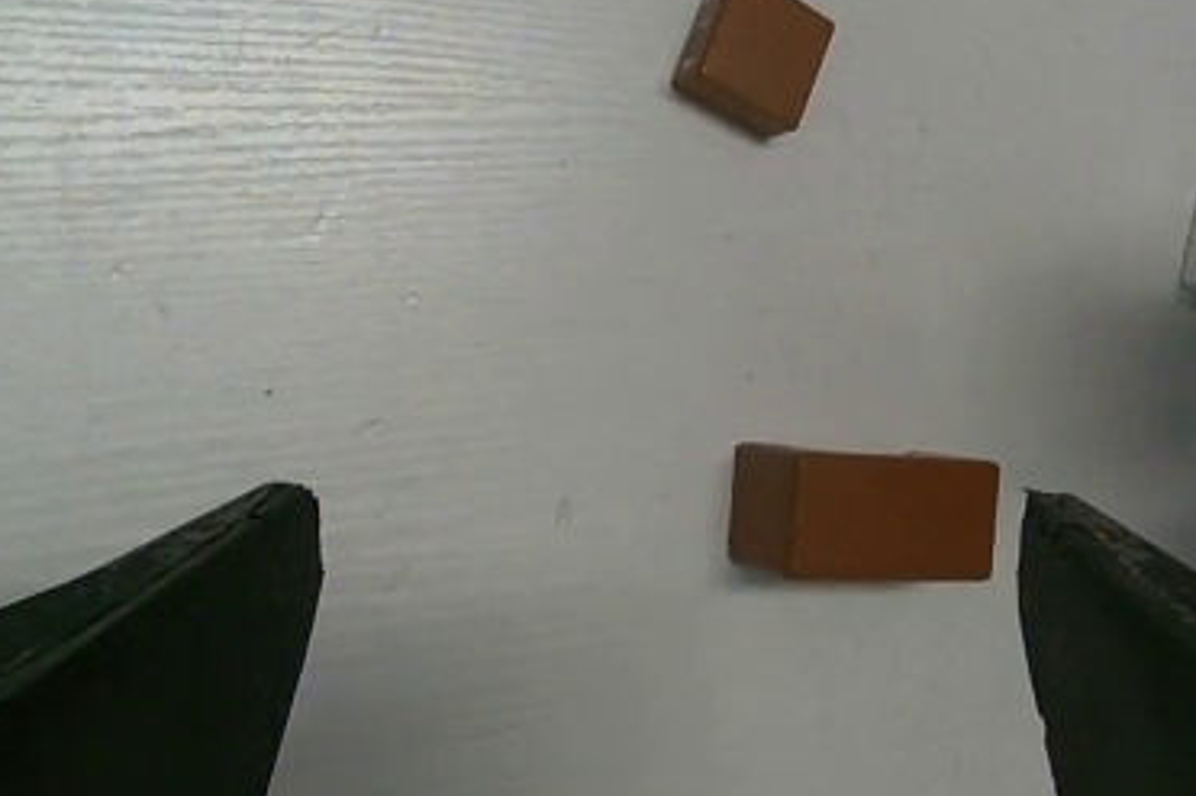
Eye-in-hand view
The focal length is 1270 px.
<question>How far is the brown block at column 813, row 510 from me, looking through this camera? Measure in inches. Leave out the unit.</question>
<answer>11</answer>
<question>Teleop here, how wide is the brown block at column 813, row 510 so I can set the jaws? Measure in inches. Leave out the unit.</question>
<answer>1</answer>
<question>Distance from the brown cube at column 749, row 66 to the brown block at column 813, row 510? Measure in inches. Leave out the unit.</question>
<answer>4</answer>
